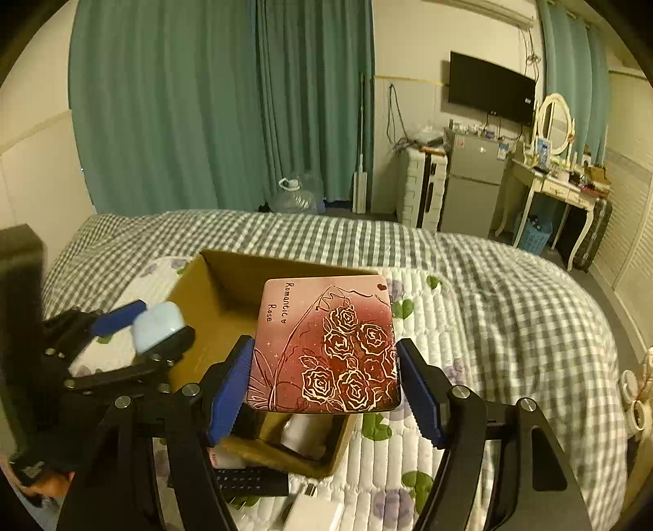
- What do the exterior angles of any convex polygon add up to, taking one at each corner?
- They add up to 360 degrees.
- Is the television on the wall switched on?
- No, its screen is dark.
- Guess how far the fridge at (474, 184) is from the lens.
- The image puts the fridge at (474, 184) at a depth of 1.412 metres.
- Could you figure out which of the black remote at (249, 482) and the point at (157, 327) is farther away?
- Between the black remote at (249, 482) and the point at (157, 327), the object deeper in the scene is the black remote.
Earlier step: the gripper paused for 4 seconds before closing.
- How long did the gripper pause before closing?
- 4 seconds
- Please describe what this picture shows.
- A gripper holds a pink-red case with a rose design above an open box on a bed, in a bedroom with green curtains, a television and a dressing table.
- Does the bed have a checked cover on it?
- Yes, it does.
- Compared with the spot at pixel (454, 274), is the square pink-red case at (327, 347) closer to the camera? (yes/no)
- yes
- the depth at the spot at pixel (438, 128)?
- Relative to the camera, the spot at pixel (438, 128) sits at a depth of 1.446 metres.
